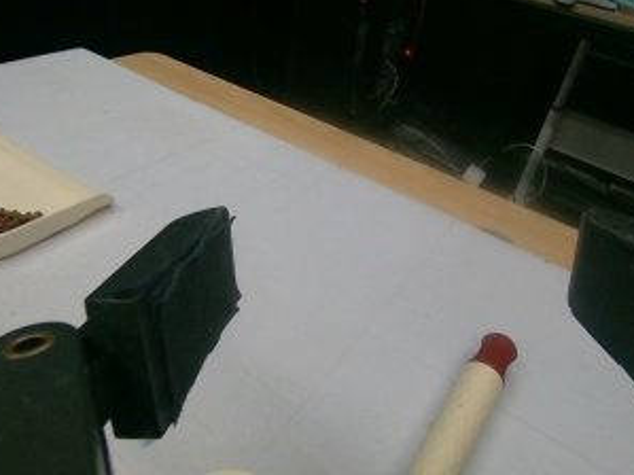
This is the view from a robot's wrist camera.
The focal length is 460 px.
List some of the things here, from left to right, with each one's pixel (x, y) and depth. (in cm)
- wooden stick with red tip: [450, 440], 21.6 cm
- white power adapter: [471, 174], 176.0 cm

